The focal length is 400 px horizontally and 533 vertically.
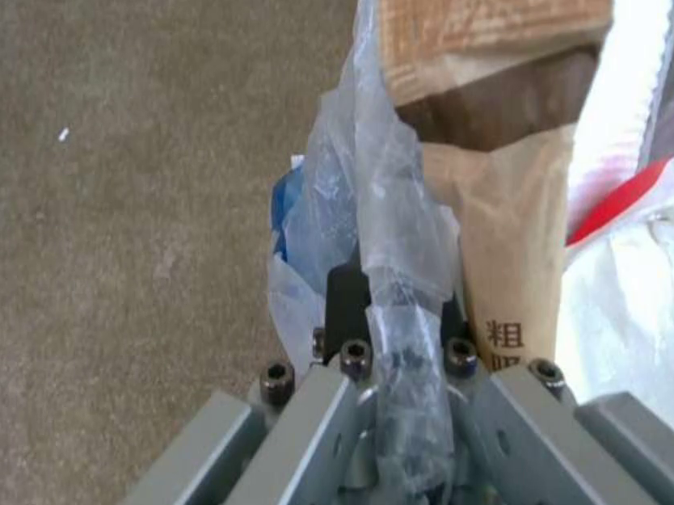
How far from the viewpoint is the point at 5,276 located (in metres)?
0.365

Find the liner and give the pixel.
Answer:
[388,211]

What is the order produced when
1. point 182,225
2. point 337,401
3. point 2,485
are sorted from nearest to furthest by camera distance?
point 337,401 → point 2,485 → point 182,225

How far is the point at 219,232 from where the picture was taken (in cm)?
42.1

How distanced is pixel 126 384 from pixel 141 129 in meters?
0.209

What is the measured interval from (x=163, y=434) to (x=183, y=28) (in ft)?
1.192

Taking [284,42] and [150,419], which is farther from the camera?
[284,42]

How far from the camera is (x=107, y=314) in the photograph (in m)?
0.373

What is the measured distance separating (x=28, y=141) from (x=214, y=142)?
0.183m

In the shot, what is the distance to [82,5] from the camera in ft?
1.563

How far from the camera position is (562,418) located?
75 mm

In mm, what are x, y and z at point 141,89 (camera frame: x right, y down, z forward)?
(-223, -140, 455)

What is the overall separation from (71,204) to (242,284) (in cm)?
17.8

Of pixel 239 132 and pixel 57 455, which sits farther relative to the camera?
pixel 239 132

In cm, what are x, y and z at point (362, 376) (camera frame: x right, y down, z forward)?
(0.7, 2.4, 9.9)

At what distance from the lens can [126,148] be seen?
0.428 metres

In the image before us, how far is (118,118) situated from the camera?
0.437 meters

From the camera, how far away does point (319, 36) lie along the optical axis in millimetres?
542
